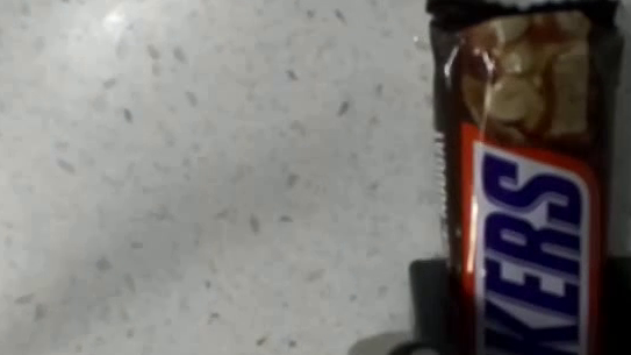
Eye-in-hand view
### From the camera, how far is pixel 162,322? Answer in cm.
18.6

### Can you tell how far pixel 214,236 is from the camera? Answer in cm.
18.1

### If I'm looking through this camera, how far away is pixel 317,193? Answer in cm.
17.5

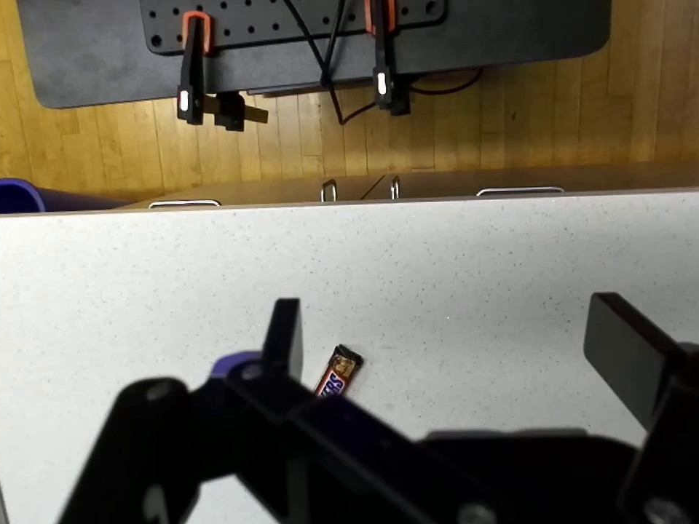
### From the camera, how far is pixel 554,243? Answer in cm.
53.5

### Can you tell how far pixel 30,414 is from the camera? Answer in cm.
68.4

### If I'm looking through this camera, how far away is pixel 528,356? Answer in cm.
56.8

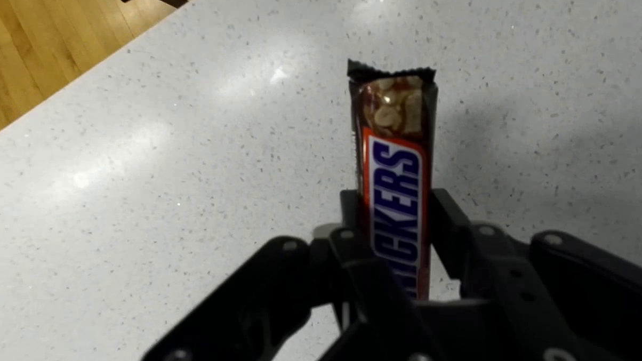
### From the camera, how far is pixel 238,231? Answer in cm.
30.9

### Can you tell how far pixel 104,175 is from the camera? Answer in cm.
32.4

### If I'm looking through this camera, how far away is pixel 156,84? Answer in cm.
30.0

